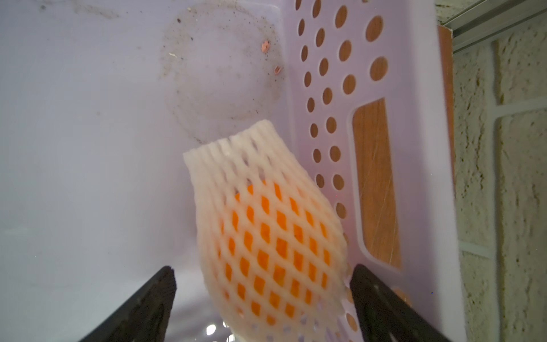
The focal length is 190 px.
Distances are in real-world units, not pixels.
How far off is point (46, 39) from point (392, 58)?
159 millimetres

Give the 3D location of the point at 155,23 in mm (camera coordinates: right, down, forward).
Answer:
(-62, -77, 109)

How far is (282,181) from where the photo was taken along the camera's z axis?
78 mm

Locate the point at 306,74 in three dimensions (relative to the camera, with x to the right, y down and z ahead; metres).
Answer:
(0.025, -0.052, 0.115)

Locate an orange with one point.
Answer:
(281,247)

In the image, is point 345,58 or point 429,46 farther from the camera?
point 345,58

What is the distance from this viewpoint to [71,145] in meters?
0.099

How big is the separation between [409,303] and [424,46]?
89 millimetres

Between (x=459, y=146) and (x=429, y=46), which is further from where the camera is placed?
(x=459, y=146)

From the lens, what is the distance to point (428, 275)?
6.8 cm

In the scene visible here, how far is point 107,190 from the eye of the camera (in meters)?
0.103

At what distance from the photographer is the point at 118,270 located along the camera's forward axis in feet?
0.341

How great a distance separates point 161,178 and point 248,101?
6.9 cm

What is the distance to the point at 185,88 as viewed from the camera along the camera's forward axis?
0.380ft

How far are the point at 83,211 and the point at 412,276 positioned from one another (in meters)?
0.155

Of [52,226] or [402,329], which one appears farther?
[52,226]

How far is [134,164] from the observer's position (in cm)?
10.7

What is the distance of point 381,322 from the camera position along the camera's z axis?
0.077 m

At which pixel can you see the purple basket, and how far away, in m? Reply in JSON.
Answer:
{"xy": [325, 88], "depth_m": 0.102}
